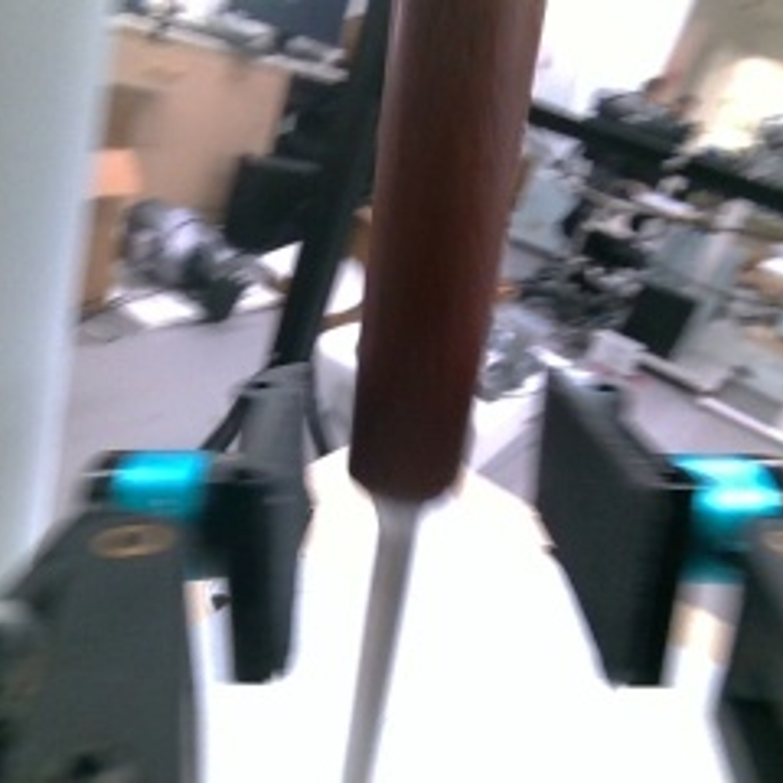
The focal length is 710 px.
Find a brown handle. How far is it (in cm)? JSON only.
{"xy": [464, 47], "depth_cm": 7.0}
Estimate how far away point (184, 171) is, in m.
2.942
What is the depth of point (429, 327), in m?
0.081
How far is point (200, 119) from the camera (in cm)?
289.5
